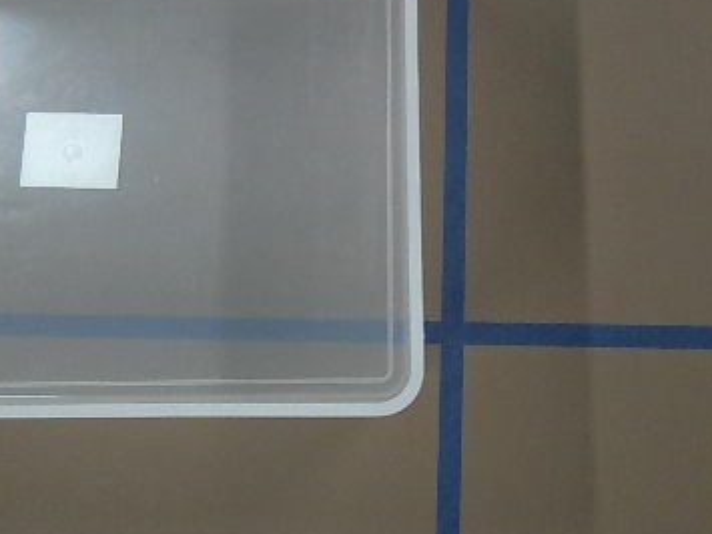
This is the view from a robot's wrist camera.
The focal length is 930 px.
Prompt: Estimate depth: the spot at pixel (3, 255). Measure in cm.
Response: 42.4 centimetres

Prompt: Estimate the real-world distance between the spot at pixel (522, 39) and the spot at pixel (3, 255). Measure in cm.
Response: 25.1 centimetres

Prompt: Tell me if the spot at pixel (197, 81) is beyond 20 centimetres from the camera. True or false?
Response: True

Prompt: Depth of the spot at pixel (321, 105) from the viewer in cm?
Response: 42.3 centimetres

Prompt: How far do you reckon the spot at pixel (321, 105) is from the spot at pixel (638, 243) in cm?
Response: 15.3 centimetres

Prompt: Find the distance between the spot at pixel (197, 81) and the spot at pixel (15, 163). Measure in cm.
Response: 9.0 centimetres

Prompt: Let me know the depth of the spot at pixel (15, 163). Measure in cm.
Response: 43.1 centimetres

